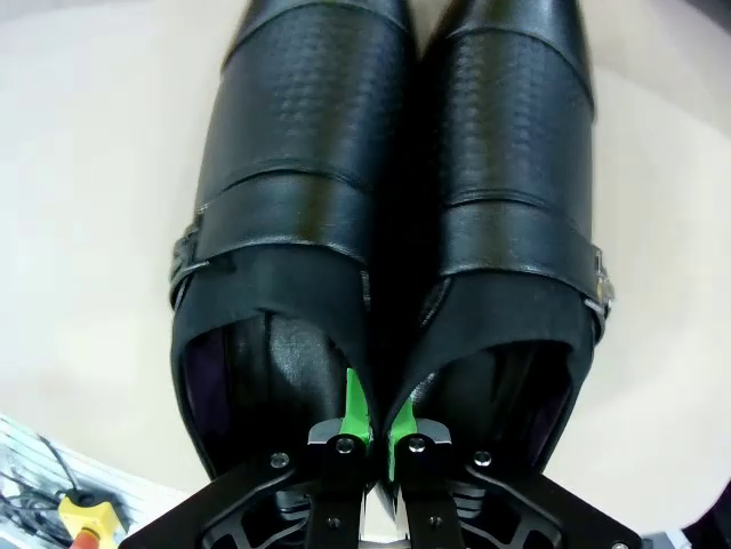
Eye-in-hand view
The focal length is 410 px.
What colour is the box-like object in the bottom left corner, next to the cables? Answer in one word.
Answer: Yellow
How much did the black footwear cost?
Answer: The photo can't show what it cost, so I can't tell.
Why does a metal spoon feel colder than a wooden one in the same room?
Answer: Metal conducts heat away from your hand faster than wood does.
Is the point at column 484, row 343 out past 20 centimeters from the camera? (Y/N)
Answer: N
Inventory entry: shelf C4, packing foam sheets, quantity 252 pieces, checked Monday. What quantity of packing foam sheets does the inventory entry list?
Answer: 252 pieces
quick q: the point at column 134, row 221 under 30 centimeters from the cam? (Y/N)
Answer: Y
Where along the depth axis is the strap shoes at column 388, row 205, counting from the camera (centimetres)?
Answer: 12.4 centimeters
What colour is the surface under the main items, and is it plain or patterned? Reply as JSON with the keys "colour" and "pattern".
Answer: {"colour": "off-white", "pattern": "plain"}
